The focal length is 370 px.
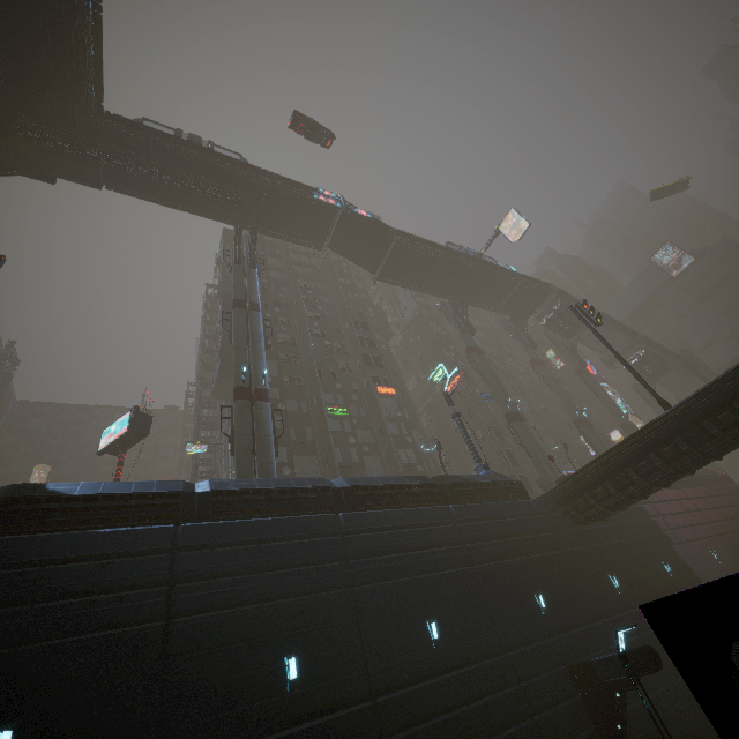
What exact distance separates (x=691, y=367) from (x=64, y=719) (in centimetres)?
6645

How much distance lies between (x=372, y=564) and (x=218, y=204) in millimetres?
31982

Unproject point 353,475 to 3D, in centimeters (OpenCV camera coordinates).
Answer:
(-123, 832, 2909)

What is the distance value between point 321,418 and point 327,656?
20610 mm

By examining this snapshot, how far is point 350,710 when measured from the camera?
11133 millimetres

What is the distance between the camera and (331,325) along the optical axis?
1751 inches

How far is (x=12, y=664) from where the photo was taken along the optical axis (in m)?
8.96

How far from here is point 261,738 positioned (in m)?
10.2

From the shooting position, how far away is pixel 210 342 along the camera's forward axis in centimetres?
5462

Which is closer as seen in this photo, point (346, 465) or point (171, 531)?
point (171, 531)

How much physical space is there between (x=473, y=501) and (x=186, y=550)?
13852 millimetres

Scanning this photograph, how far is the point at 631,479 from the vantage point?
61.4ft

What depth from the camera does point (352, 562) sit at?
46.6 feet

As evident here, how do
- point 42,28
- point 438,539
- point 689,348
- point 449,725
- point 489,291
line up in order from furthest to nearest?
1. point 689,348
2. point 489,291
3. point 42,28
4. point 438,539
5. point 449,725

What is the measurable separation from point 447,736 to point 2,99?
42274mm

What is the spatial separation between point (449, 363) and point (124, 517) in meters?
39.4

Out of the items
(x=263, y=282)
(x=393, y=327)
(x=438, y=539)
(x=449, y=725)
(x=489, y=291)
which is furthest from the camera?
(x=393, y=327)

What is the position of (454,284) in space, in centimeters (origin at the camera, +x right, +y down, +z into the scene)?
(982, -982, 4275)

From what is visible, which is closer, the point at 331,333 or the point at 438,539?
the point at 438,539

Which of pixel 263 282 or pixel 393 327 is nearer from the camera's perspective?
pixel 263 282

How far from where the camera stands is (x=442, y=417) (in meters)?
46.0

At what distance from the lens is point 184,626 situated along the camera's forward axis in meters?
10.8

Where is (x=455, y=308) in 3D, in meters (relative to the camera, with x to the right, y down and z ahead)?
(10.11, -7.12, 43.41)
